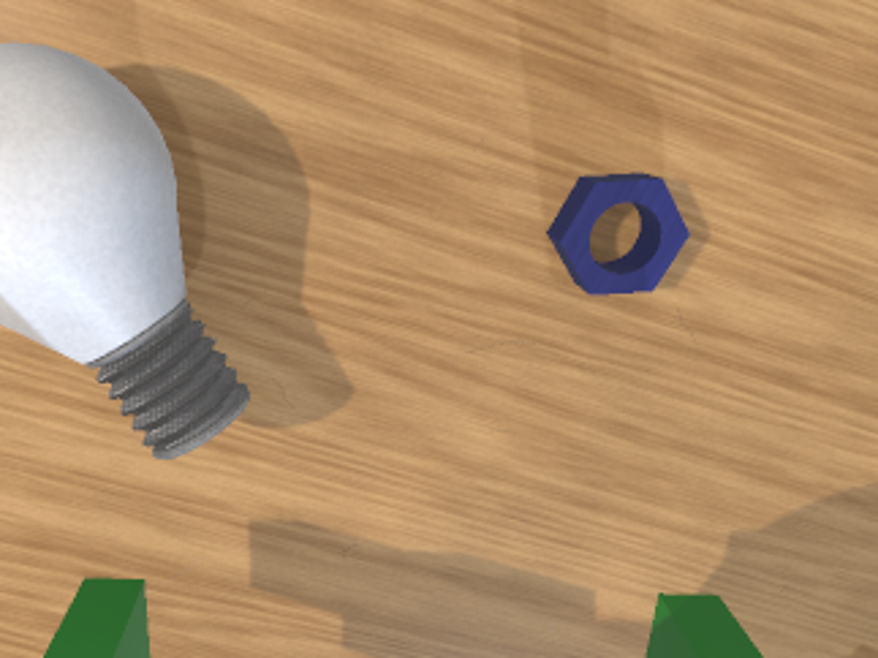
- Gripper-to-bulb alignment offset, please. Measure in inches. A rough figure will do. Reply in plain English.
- Go 2 in left and 2 in up.
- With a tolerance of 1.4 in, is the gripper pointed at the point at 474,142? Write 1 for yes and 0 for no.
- 0
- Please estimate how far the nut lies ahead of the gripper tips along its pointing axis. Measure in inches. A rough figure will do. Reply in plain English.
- About 1 in.
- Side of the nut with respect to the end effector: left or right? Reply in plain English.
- Right.
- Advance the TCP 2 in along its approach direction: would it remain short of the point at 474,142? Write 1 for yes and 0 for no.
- 0
